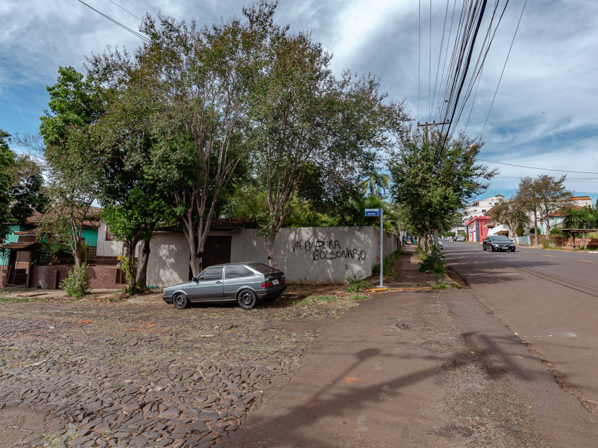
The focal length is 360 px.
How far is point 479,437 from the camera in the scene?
325 centimetres

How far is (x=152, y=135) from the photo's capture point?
12194 millimetres

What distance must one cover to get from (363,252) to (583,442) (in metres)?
11.8

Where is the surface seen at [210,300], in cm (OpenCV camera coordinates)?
(-274, 234, 1103)

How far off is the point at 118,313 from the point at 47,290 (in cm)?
989

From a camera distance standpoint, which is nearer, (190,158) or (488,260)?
(190,158)

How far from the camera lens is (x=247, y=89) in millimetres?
12190

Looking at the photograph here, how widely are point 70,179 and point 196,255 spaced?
17.4 ft

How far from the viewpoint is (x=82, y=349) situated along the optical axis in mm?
6364

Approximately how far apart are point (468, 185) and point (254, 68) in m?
10.2

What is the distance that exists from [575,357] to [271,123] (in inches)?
369

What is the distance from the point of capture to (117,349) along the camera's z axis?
20.7 feet

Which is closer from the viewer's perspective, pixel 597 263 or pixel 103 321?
pixel 103 321

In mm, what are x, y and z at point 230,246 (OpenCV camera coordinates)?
(-3219, 1037, 16757)

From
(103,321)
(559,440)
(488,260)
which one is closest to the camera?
(559,440)

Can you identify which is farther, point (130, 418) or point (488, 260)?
point (488, 260)

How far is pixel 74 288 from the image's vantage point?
15.1 m

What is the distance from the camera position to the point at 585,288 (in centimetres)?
1112

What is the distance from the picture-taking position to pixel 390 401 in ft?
13.2

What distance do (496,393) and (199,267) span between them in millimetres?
11754

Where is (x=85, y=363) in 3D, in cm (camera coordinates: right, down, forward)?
(-334, 218, 549)

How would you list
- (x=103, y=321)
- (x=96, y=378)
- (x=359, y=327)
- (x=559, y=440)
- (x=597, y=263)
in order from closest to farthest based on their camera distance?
(x=559, y=440) → (x=96, y=378) → (x=359, y=327) → (x=103, y=321) → (x=597, y=263)

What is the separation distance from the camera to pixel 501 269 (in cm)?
1756
